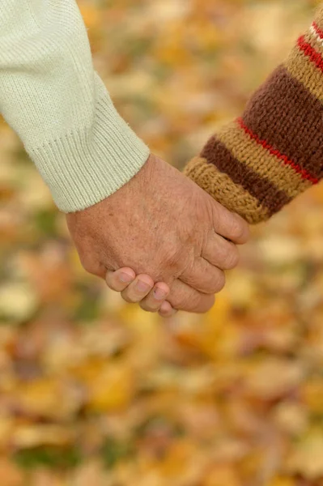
Can you estimate how far the knit sweater cuff at pixel column 91, row 157 is from the point at column 92, row 334?
A) 0.15 m
B) 0.25 m
C) 0.40 m
D) 0.09 m

C

how far is it the point at column 286, row 182 to the point at column 312, row 301
A) 0.20 m
B) 0.35 m

B

From the camera, how far is the knit sweater cuff at pixel column 91, row 157?
A) 0.43 m
B) 0.20 m
C) 1.90 m
D) 0.90 m

D

How far off is the point at column 286, row 182 from whoever took this picture?
A) 2.05 m
B) 0.95 m

B

